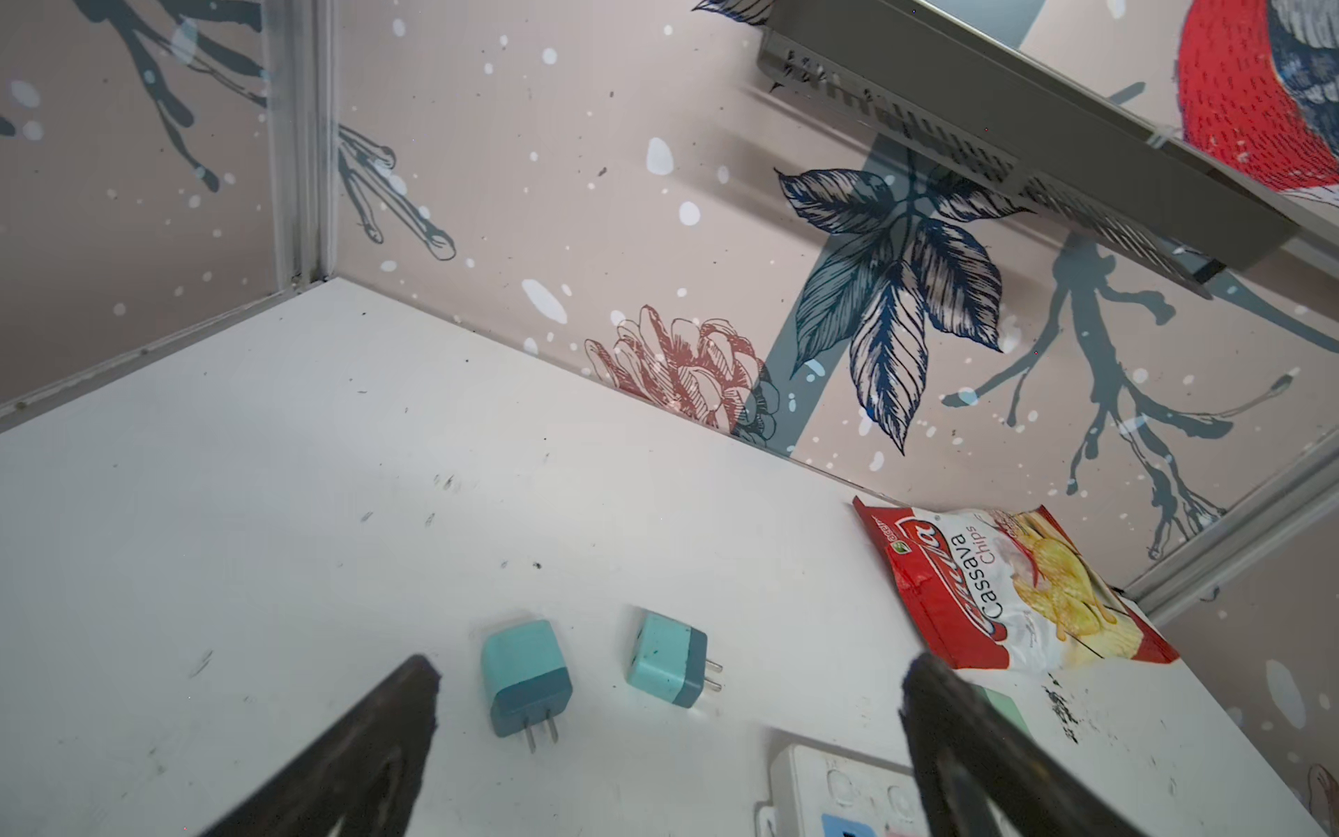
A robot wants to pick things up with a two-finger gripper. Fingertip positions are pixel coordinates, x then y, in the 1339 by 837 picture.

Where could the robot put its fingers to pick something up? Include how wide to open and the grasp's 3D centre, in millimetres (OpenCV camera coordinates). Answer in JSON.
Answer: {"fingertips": [[616, 647], [708, 684]], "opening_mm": 68, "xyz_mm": [-3, 164, 319]}

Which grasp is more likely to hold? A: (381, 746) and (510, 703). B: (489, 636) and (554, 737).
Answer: B

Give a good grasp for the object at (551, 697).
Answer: [[464, 704], [570, 665]]

